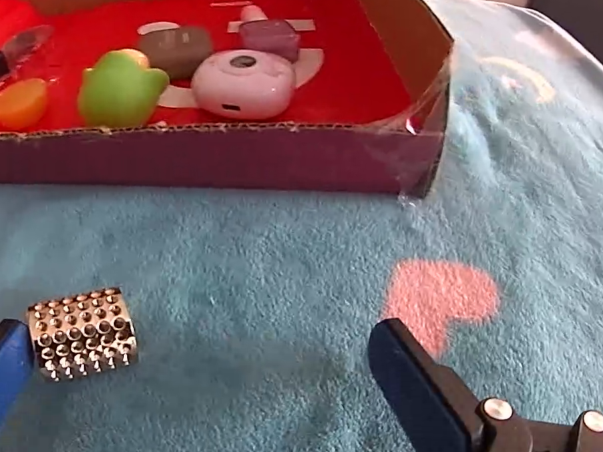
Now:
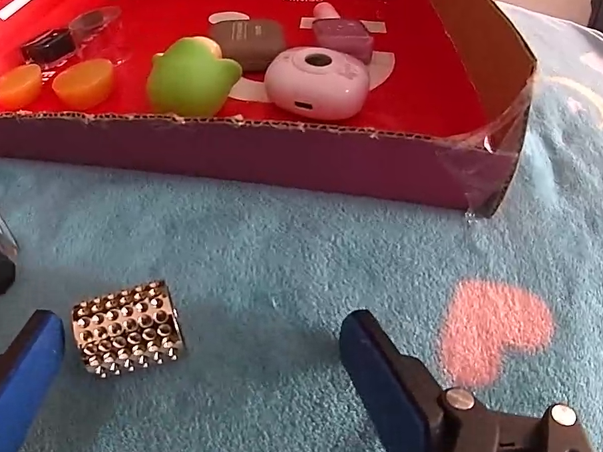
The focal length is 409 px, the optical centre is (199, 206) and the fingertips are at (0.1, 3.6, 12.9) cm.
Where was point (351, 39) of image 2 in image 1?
[278, 39]
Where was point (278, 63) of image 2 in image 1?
[204, 68]
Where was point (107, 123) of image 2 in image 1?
[39, 140]
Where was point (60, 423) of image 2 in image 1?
[18, 436]
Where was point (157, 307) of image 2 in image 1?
[115, 313]
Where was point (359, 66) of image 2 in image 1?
[284, 64]
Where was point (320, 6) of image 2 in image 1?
[247, 9]
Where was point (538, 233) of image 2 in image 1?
[476, 208]
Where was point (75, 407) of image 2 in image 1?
[31, 419]
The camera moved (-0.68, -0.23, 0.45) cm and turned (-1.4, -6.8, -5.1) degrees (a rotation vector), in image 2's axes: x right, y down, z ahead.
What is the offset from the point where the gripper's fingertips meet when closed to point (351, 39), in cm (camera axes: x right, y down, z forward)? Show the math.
In image 1: (278, 39)
Lens distortion: too large to triangulate
Depth ≈ 21.0 cm
Right of the camera ≈ 8.8 cm
Down from the camera ≈ -9.6 cm
From the fingertips = (right, down, depth) − fingertips = (8.8, -9.6, 21.0) − (0.1, 3.6, 12.9) = (8.7, -13.2, 8.1) cm
Between the fingers? no
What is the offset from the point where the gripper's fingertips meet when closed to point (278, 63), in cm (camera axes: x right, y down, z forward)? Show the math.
In image 1: (204, 68)
Lens distortion: too large to triangulate
Depth ≈ 18.7 cm
Right of the camera ≈ 3.8 cm
Down from the camera ≈ -6.9 cm
From the fingertips = (right, down, depth) − fingertips = (3.8, -6.9, 18.7) − (0.1, 3.6, 12.9) = (3.7, -10.5, 5.8) cm
Between the fingers? no
